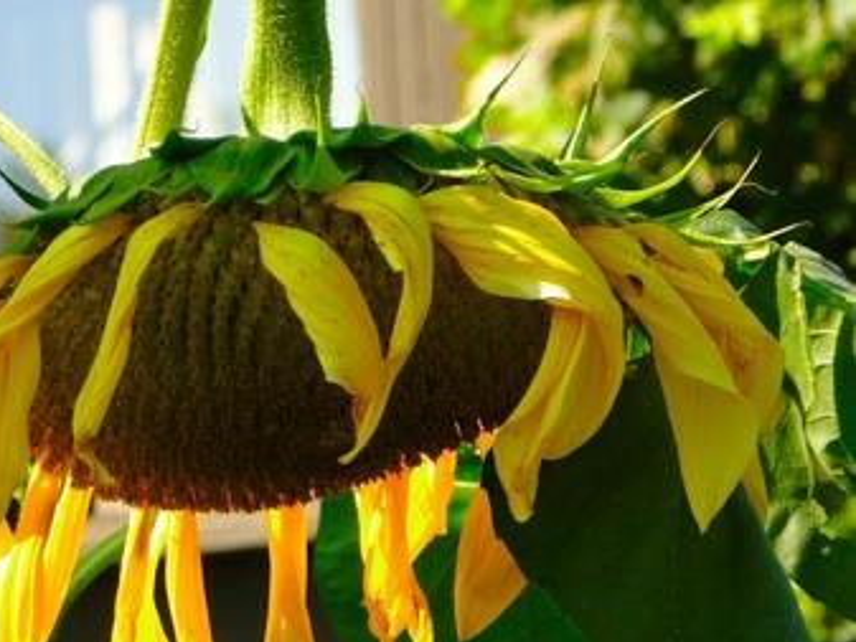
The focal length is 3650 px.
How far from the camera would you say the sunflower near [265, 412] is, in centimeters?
91.7 centimeters
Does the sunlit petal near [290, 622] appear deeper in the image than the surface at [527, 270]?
yes
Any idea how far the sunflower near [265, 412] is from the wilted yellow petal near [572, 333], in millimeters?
85 millimeters
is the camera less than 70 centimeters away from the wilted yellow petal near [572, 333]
no
